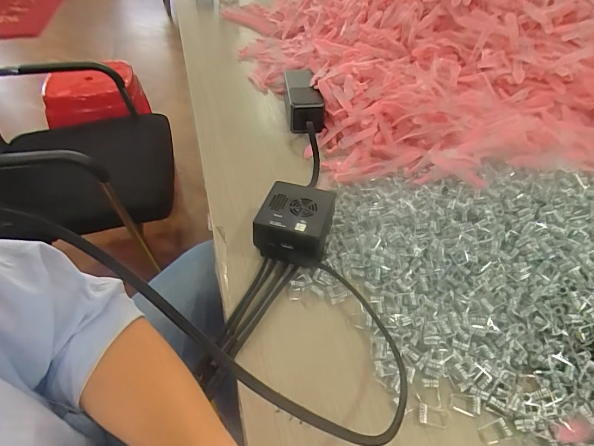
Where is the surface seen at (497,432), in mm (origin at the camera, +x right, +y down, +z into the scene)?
(156, 163, 297)

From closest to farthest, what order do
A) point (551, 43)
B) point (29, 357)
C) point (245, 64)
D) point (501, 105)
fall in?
1. point (29, 357)
2. point (501, 105)
3. point (551, 43)
4. point (245, 64)

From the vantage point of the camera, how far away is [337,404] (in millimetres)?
313

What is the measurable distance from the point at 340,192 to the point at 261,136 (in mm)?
200

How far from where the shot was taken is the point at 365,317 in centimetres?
36.2

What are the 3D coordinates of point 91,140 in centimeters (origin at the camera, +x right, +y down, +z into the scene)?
(-69.1, -27.7, 128.4)

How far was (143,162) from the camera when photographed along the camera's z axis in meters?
1.280

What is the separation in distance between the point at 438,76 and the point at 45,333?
0.611 metres

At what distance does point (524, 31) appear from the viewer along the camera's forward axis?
0.636 m

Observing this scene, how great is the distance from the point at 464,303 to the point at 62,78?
1526mm

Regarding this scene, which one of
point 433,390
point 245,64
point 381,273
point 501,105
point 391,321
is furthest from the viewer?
point 245,64

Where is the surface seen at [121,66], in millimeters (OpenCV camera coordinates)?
(-685, -613, 1489)

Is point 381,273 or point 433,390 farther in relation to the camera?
point 381,273

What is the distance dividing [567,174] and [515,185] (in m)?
0.055

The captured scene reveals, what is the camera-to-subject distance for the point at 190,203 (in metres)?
1.657

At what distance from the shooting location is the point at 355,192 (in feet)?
1.618

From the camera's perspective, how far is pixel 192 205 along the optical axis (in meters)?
1.658

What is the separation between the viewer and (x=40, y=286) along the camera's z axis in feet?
0.848

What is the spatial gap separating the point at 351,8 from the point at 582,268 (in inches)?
24.90

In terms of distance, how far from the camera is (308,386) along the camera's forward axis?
322 mm

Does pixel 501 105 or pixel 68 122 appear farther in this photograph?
pixel 68 122

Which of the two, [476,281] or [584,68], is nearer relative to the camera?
[476,281]

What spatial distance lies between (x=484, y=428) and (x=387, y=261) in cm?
16.4
